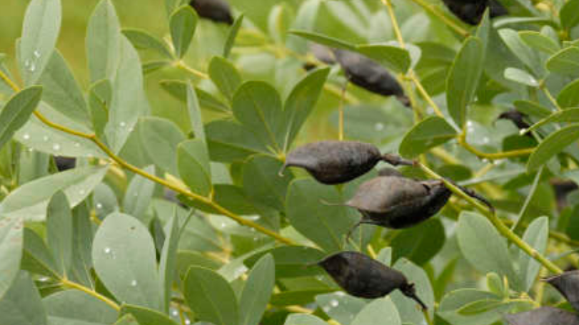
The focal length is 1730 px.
Operator: I want to know how far the spot at 59,246 is from the camera. Answer in centimetres.
Robot: 64.9
Operator: If I'm looking through this camera, how far away is the dark brown seed pod at 403,199 in centimetres?
Robot: 62.9
Operator: What is the Euclidean distance between the dark brown seed pod at 403,199 and the spot at 59,246 in centimetres?
Robot: 13.1
Operator: Estimate the real-world distance between the spot at 193,150 and the spot at 467,230. Answer in centimetres.
Robot: 11.1
Operator: Tell me how far into the scene the spot at 467,230 sits, measured from the camera. Answer in centimetres.
Robot: 68.0
Operator: From this vantage point, how far off is the spot at 348,262 in centimetres?
Robot: 63.4
